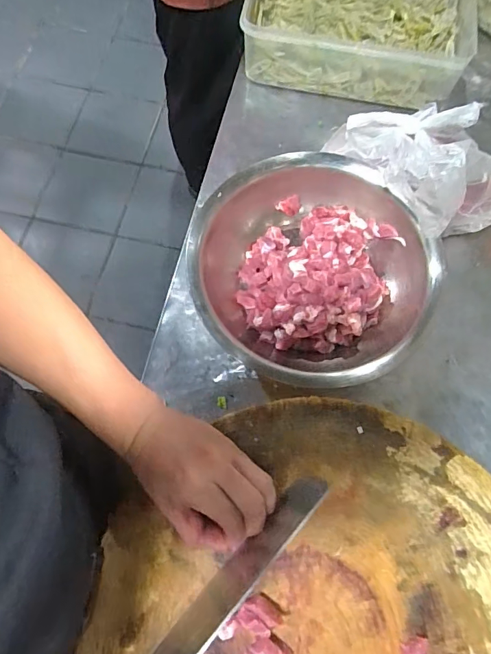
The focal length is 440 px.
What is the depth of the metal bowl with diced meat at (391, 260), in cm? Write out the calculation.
Endpoints: (186, 266), (442, 266)
Physical size: about 35.0 cm
Size in pixels = 442 - 186 = 256 px
Depth = focal length * physical size / size in pixels = 440 * 35.0 / 256 = 60.2 cm
